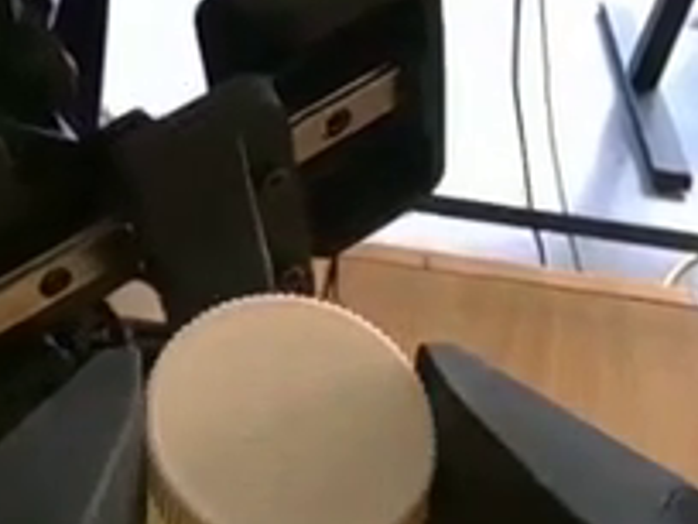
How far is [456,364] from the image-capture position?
103 millimetres

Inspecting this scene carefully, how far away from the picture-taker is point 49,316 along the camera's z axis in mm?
167

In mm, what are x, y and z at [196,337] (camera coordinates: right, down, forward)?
(-14, 7, 100)

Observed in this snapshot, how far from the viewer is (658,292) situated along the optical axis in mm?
452

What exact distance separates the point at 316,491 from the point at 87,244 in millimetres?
88

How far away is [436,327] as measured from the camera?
411 millimetres

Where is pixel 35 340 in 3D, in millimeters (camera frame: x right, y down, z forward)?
(-48, 12, 166)

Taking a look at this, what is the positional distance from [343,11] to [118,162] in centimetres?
4.5

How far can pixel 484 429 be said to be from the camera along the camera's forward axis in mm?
88

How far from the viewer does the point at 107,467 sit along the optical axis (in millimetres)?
77

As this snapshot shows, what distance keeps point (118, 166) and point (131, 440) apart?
9.0cm

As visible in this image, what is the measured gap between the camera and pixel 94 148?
17.3 centimetres

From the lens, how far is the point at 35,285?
164mm

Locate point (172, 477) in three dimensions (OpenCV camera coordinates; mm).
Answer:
(-15, 18, 92)

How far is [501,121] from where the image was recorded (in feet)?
7.949
